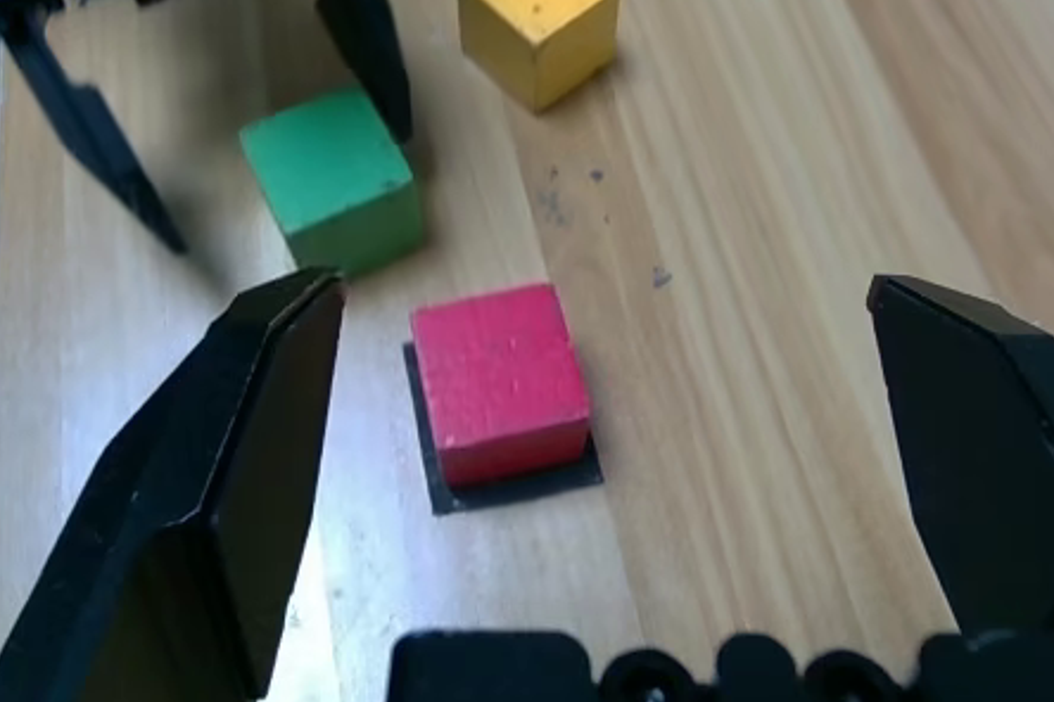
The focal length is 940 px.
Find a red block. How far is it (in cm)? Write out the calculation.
Position in the image: (502, 378)
Endpoints: (484, 297), (521, 473)
Span in the image = √((521 - 484)² + (473 - 297)²) = 180 px
True span ≈ 5.0 cm
Distance from the camera = focal length × true span / span in the image = 940 × 5.0 / 180 = 26.1 cm
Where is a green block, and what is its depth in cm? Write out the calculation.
Position in the image: (333, 174)
Endpoints: (300, 104), (375, 266)
Span in the image = √((375 - 300)² + (266 - 104)²) = 179 px
True span ≈ 5.4 cm
Distance from the camera = focal length × true span / span in the image = 940 × 5.4 / 179 = 28.4 cm
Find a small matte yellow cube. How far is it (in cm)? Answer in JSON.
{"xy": [537, 10], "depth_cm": 30.2}
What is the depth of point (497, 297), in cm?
25.2
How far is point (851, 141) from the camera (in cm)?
32.6
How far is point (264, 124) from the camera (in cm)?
27.8
